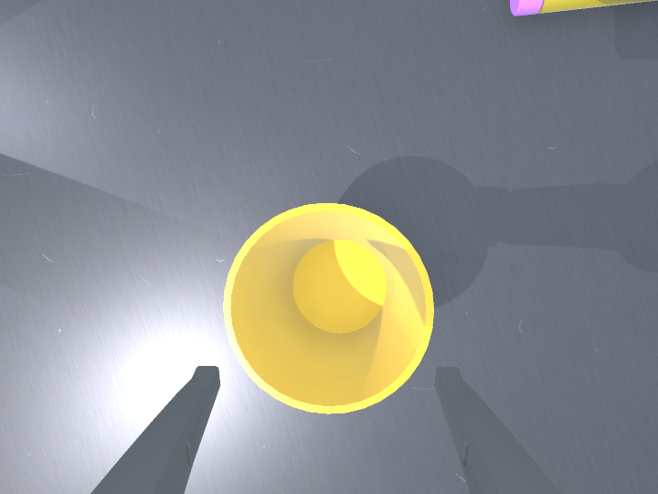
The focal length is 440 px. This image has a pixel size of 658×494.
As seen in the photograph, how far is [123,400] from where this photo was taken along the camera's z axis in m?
0.265

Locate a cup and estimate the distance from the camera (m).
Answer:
(328, 308), 0.248 m

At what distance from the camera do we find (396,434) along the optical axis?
0.823ft

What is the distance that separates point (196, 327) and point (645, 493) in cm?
26.4

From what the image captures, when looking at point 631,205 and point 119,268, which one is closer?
point 631,205

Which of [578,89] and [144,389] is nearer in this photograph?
[578,89]

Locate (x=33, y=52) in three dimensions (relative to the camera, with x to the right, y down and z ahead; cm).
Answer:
(-17.6, -11.5, 26.3)

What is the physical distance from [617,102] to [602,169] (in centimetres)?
3.6

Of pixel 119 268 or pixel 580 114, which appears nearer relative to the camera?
pixel 580 114

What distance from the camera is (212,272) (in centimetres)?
25.8

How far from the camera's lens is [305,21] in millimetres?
248

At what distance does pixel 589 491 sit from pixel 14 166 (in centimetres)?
38.0

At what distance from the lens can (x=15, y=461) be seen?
10.75 inches

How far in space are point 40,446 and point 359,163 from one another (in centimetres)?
25.8

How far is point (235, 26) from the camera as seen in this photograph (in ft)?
0.825

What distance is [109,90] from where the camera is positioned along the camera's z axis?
26.0cm

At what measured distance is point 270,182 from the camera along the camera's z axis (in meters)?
0.253

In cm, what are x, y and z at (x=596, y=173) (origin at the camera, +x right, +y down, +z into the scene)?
(14.3, -3.9, 23.6)
